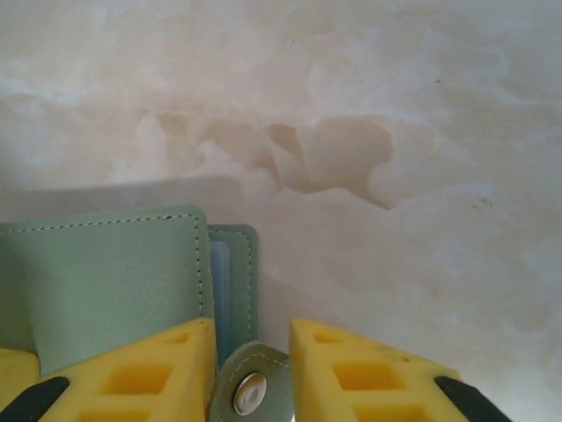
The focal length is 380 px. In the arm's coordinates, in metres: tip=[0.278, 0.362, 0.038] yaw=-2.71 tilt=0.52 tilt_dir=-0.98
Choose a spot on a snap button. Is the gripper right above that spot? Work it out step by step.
Snap button: pixel (248, 397)
Spot straight below the gripper: (253, 337)
Gap right in the picture ≈ 0.000 m
Gap up in the picture ≈ -0.013 m
Picture right, in the arm's axes = (cos(yaw), sin(yaw)) = (cos(-2.71), sin(-2.71)) = (-0.908, -0.418)
Picture up, in the arm's axes = (-sin(yaw), cos(yaw)) = (0.418, -0.908)
Move = gap right · picture right + gap up · picture up = 0.000 · (-0.908, -0.418) + (-0.013) · (0.418, -0.908) = (-0.005, 0.012) m
Target = tip + move = (0.278, 0.362) + (-0.005, 0.012) = (0.273, 0.374) m
Distance to move = √((-0.005)² + 0.012²) = 0.013 m
Lined up (within 0.02 m)? 0.013 < 0.02, so yes
